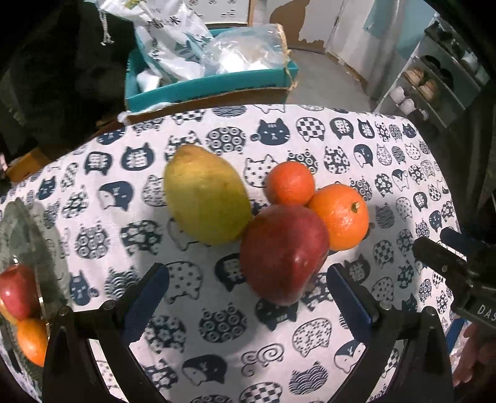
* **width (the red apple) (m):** 0.057
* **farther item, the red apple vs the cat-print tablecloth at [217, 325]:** cat-print tablecloth
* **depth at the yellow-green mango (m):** 0.119
